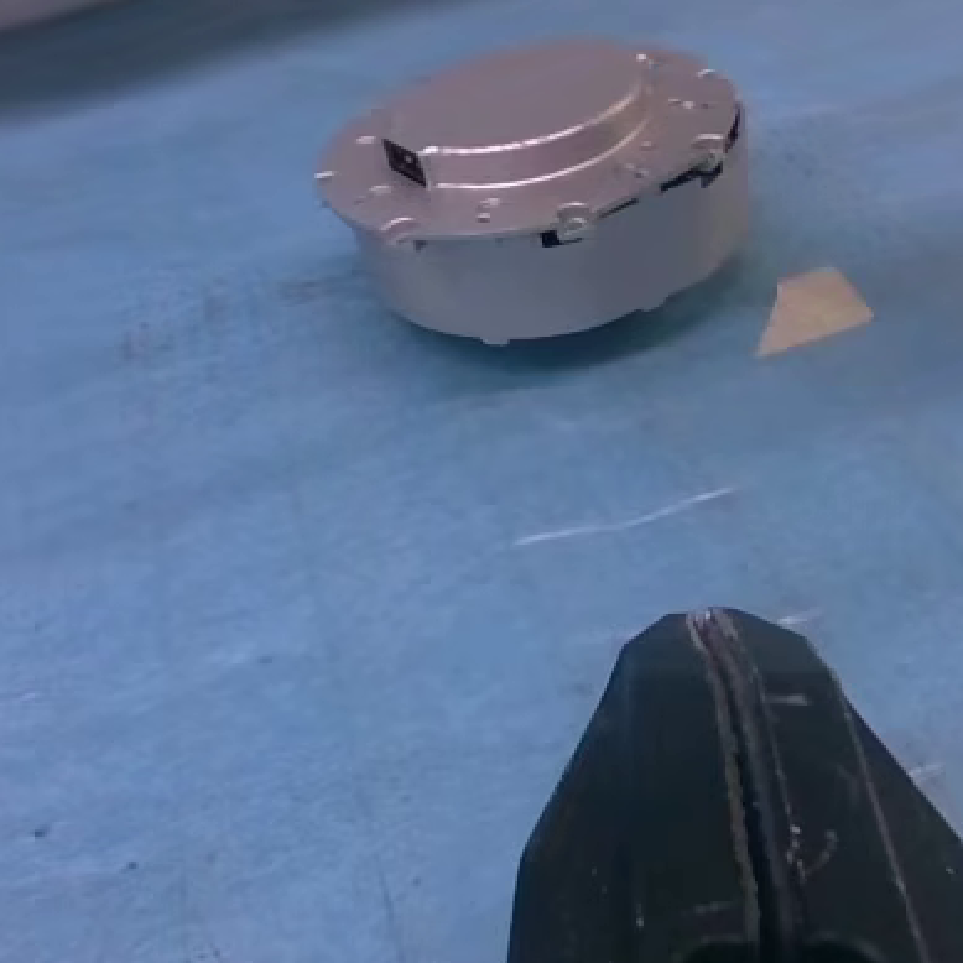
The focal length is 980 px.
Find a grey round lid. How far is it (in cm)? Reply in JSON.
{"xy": [526, 142], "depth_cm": 19.8}
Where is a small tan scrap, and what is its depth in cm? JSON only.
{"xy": [818, 303], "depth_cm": 22.5}
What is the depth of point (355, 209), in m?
0.209
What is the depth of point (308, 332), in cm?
25.3
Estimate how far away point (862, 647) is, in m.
0.157
